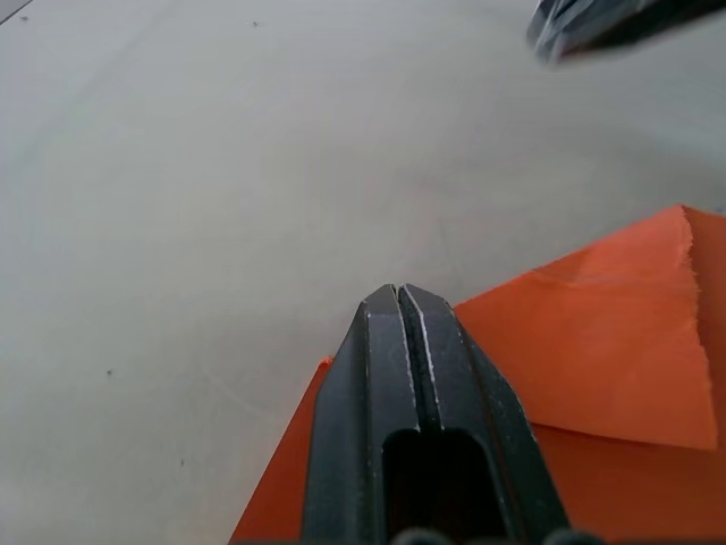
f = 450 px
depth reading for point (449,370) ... 6.4 centimetres.
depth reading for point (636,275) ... 9.7 centimetres.
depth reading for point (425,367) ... 6.5 centimetres.
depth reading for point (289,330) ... 11.8 centimetres.
